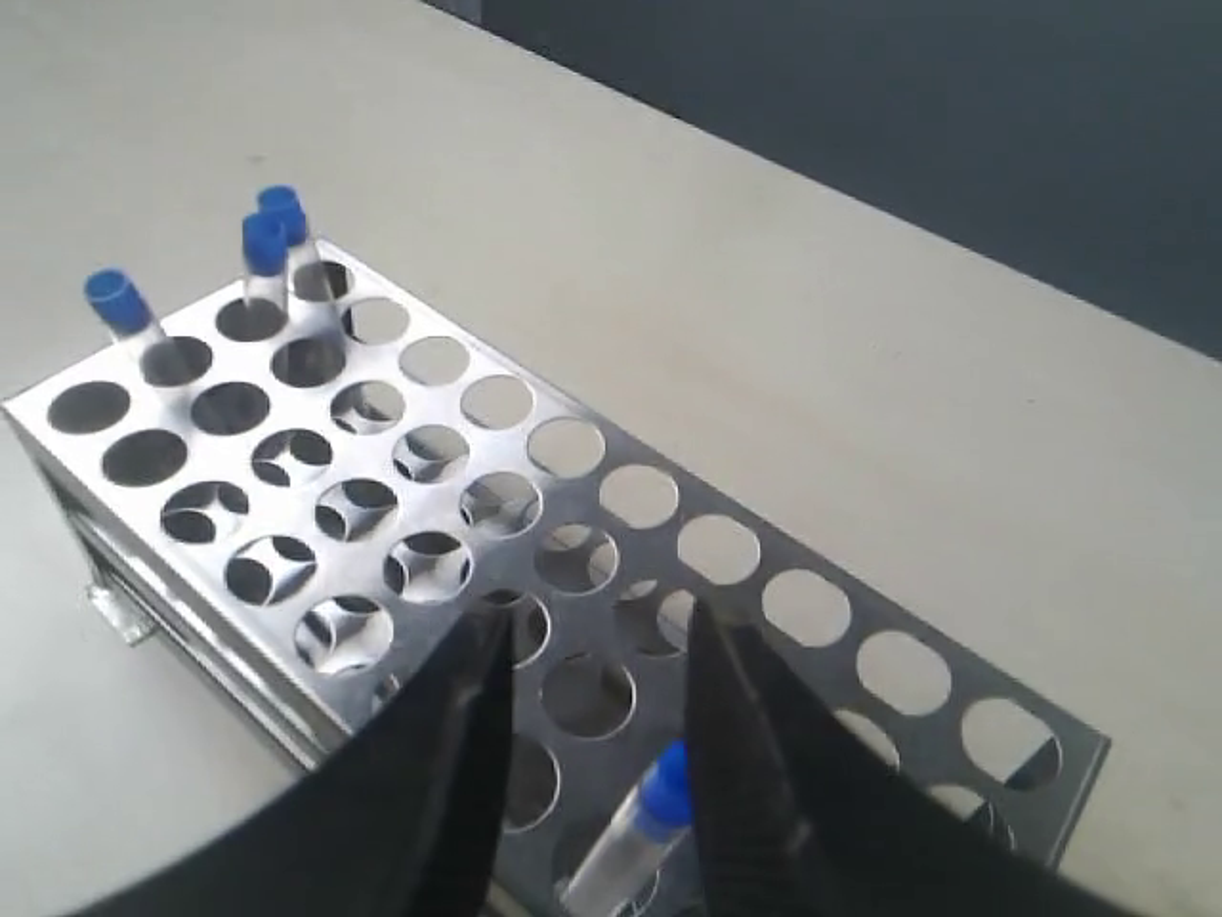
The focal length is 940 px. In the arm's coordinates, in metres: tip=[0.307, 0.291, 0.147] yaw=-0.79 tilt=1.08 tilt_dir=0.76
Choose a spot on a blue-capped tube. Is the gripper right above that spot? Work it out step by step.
Blue-capped tube: pixel (652, 822)
Where the gripper would land: (581, 873)
Offset right in the image ≈ 0.012 m
Offset up in the image ≈ 0.001 m
Image right, in the arm's axes = (cos(yaw), sin(yaw)) = (cos(-0.79), sin(-0.79)) = (0.704, -0.710)
Image up, in the arm's axes = (-sin(yaw), cos(yaw)) = (0.710, 0.704)
Move = offset right × image right + offset up × image up = 0.012 × (0.704, -0.710) + 0.001 × (0.710, 0.704) = (0.009, -0.008) m
Target = tip + move = (0.307, 0.291) + (0.009, -0.008) = (0.316, 0.283) m
Distance to move = √(0.009² + (-0.008)²) = 0.012 m
Lined up (within 0.02 m)? 0.012 < 0.02, so yes
